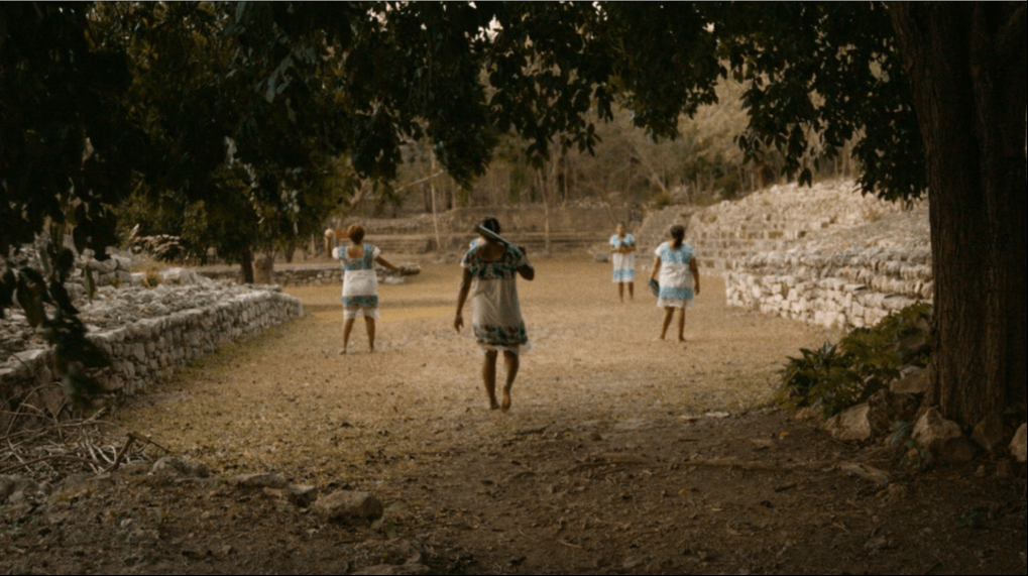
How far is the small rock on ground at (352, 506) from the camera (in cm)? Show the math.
Edges: (311, 506), (383, 507)
Actual size ≈ 37.9 cm
Size in pixels = √((383 − 311)² + (507 − 506)²) = 72 px
Focal length ≈ 860 px
Distance from the camera = focal length × actual size / size in pixels = 860 × 37.9 / 72 = 452.7 cm
